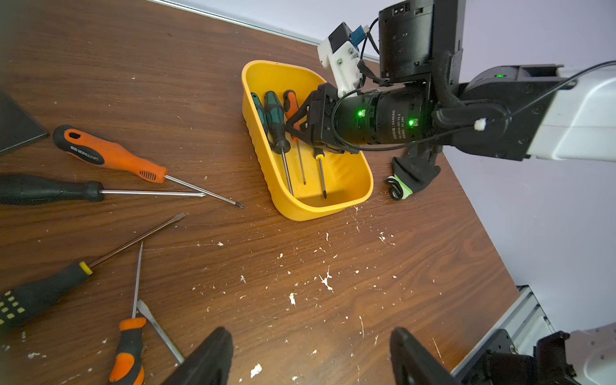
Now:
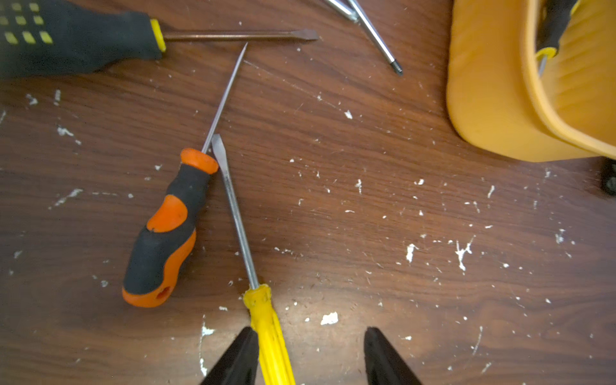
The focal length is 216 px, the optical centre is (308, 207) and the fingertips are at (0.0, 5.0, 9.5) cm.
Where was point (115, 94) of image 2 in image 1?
[63, 313]
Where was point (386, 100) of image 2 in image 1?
[240, 224]
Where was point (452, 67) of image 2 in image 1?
[269, 190]
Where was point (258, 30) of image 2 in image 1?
[147, 231]
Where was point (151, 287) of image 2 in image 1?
out of view
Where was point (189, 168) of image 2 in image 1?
[127, 331]
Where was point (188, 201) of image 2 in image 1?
[132, 350]
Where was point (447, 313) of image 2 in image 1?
[333, 321]
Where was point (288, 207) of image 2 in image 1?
[201, 317]
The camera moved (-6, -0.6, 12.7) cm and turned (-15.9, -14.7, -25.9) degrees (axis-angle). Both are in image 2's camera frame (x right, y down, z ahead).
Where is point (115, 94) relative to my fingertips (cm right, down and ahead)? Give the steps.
Same point in image 1: (63, 313)
Lens distortion: small, but non-square pixels can throw off triangulation
Depth ≈ 11.8 cm
Right of the camera ≈ -10.5 cm
Down from the camera ≈ -5.8 cm
Offset = (right, down, depth) − fingertips = (-10.5, -5.8, 11.8) − (0.0, 5.0, 9.5) = (-10.5, -10.8, 2.3) cm
If I closed now, would that point be between the fingertips? no
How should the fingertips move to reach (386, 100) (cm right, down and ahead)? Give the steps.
Same point in image 1: (240, 224)
Lens distortion: small
Without the rotation = (240, 224) rotated by (15.9, 14.7, 25.9) degrees = (308, 147)
Disparity in x = 308 − 386 = -78 px
Pixels from centre = 308 − 308 = 0 px
Depth = (focal length × move right − pixels from centre × move ahead) / disparity = (216 × (-6) − 0 × 12.7) / (-78) = (-1296 − 0) / (-78) = -1296 / (-78) = 16.6 cm
Right of the camera ≈ 6.0 cm
Down from the camera ≈ -7.8 cm
Offset = (right, down, depth) − fingertips = (6.0, -7.8, 16.6) − (0.0, 5.0, 9.5) = (6.0, -12.8, 7.1) cm
If I closed now, would that point be between the fingertips? no
